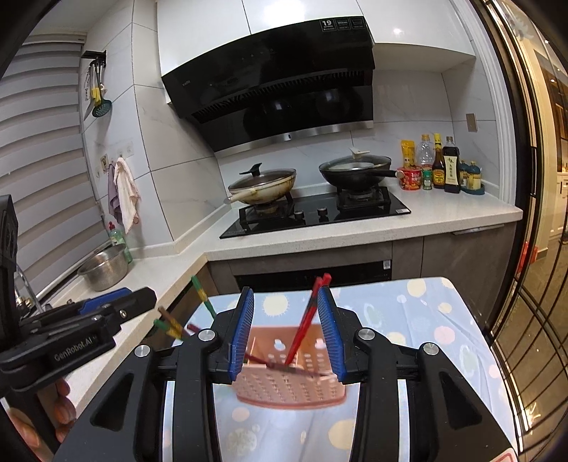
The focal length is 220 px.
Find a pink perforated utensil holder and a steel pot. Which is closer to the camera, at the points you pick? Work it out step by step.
Pink perforated utensil holder: pixel (259, 385), depth ≈ 25.0 cm
Steel pot: pixel (265, 186), depth ≈ 86.7 cm
Depths: 25.0 < 86.7
Closer: pink perforated utensil holder
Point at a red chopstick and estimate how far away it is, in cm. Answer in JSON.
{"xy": [300, 336], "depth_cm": 24.7}
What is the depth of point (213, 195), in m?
1.167
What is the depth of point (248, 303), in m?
0.106
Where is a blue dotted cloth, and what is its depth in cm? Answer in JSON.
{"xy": [415, 311], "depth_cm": 39.3}
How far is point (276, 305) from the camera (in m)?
0.507
